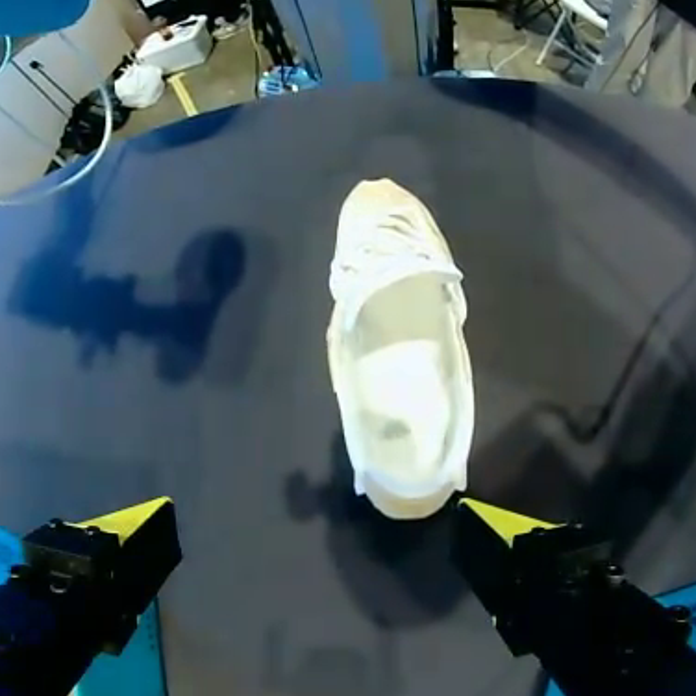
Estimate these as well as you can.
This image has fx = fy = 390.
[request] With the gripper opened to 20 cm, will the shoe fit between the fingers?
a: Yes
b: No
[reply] a
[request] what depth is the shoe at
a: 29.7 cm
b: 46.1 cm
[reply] a
